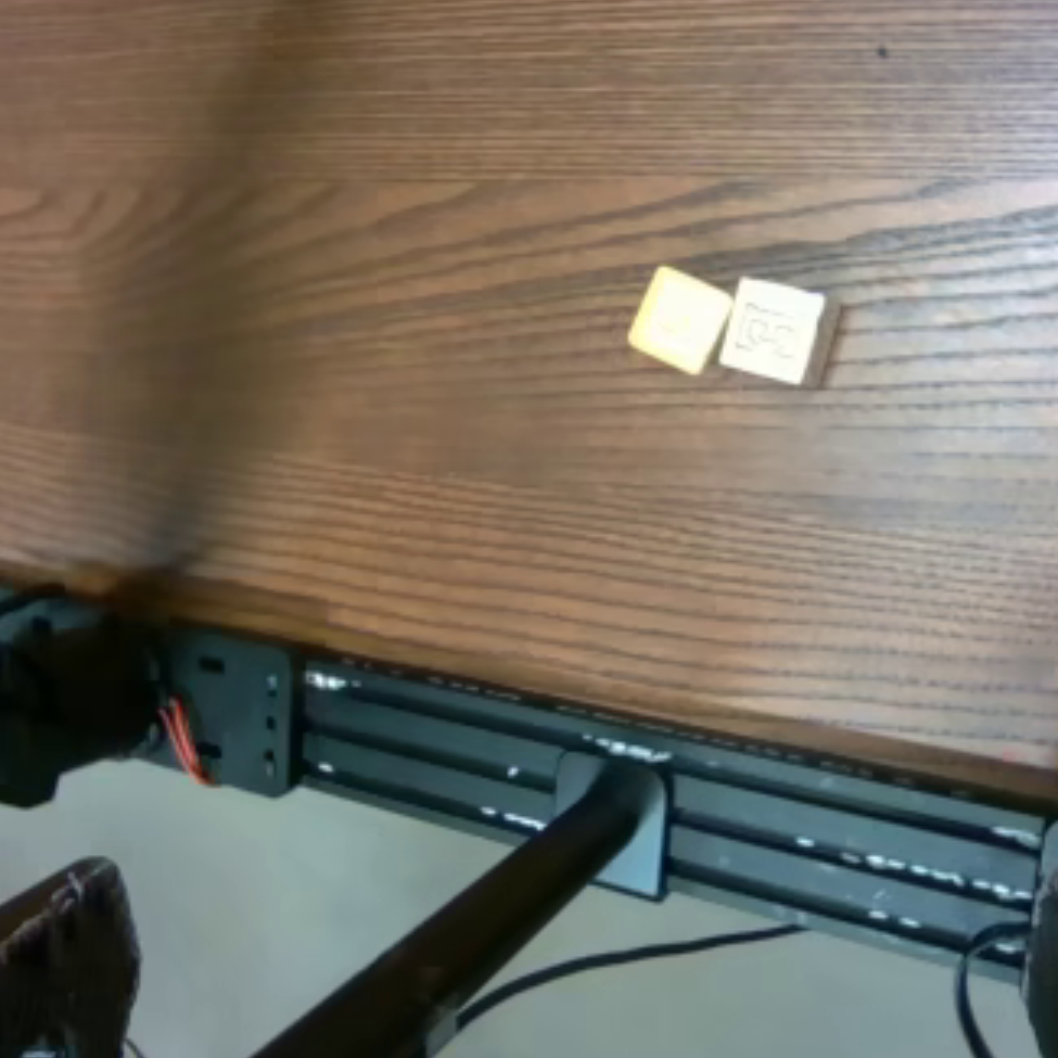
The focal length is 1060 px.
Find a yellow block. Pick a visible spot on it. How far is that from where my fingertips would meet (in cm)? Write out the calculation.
Where the fingertips would meet: pixel (574, 920), depth ≈ 9.5 cm
Yellow block: pixel (685, 310), depth ≈ 36.7 cm
Ahead = object depth - fingertip depth = 36.7 - 9.5 = 27.2 cm
Right of the fingertips ≈ 3.8 cm
Down from the fingertips ≈ -11.2 cm
Distance = √(ahead² + right² + down²) = √(27.2² + 3.8² + (-11.2)²) = 29.7 cm
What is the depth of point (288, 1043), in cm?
23.5
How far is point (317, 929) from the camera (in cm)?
167.5
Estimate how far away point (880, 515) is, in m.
0.374
